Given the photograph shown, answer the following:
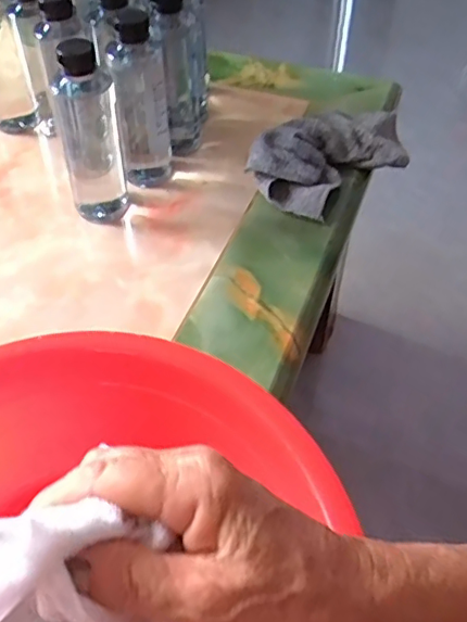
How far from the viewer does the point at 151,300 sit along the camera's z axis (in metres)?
0.539

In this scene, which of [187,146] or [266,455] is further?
[187,146]

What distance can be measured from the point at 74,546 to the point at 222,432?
0.609 feet

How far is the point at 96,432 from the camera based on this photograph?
412 mm

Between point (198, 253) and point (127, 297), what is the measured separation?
85mm

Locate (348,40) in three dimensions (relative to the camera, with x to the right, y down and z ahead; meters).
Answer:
(0.485, -1.143, 2.546)

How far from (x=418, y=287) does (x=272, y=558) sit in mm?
1140

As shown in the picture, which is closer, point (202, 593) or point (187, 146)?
point (202, 593)

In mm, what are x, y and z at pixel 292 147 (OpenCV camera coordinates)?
(61, -170, 630)

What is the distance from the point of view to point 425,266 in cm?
130.3

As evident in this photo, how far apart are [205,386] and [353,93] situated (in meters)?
0.545

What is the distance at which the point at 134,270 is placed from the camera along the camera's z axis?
568 millimetres

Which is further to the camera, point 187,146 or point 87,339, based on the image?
point 187,146

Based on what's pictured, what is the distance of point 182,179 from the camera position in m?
0.650

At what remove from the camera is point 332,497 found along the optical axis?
0.337 m

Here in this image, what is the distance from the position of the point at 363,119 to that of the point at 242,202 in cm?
18.5

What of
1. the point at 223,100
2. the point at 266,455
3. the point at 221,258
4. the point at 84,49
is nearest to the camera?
the point at 266,455

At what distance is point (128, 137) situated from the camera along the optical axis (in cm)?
62.8

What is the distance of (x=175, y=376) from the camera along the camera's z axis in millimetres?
390

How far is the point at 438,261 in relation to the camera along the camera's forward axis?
1310 millimetres

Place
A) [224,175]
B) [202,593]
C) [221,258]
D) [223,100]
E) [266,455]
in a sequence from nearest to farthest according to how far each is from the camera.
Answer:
[202,593]
[266,455]
[221,258]
[224,175]
[223,100]

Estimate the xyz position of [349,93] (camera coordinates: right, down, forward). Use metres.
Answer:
(0.151, -0.283, 0.789)

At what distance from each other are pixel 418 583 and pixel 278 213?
425 millimetres
